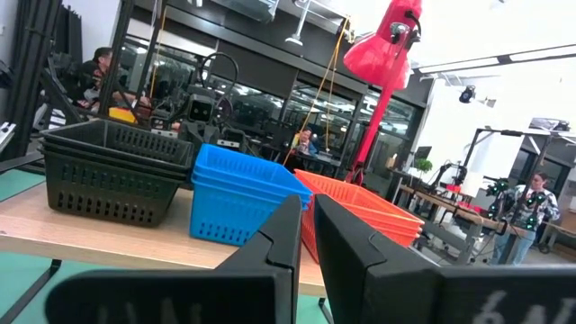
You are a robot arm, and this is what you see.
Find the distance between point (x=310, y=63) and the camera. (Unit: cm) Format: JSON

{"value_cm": 417.2}

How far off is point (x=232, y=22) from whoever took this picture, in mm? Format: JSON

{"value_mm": 3833}

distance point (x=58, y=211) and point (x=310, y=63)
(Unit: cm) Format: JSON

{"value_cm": 421.9}

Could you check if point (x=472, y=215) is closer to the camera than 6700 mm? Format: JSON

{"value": true}

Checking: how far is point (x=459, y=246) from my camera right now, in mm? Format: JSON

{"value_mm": 3081}

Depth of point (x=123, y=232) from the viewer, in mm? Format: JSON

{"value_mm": 238}

